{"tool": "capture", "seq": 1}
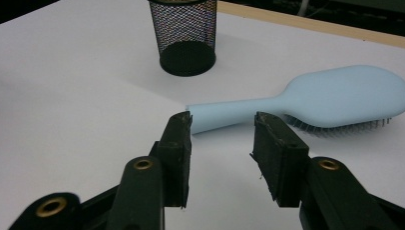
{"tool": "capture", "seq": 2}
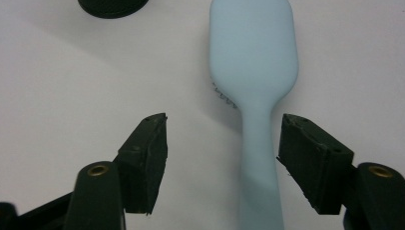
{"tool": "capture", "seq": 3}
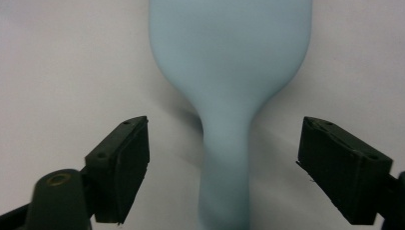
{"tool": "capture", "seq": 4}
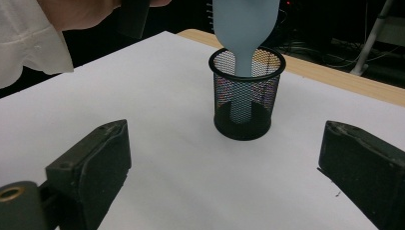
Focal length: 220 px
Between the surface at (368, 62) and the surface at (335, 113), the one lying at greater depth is the surface at (368, 62).
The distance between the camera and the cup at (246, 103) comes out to 253 mm.
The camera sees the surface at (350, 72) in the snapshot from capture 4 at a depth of 1459 mm.
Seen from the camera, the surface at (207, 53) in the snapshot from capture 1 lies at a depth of 286 mm.
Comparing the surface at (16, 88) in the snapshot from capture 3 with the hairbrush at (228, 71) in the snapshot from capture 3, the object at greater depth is the surface at (16, 88) in the snapshot from capture 3.
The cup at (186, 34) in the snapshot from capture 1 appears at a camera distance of 253 mm.
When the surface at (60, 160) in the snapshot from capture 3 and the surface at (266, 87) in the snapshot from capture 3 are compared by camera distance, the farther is the surface at (60, 160) in the snapshot from capture 3.
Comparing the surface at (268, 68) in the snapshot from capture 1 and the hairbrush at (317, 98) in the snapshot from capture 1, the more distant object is the surface at (268, 68) in the snapshot from capture 1.
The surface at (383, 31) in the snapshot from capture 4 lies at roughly 1269 mm from the camera.
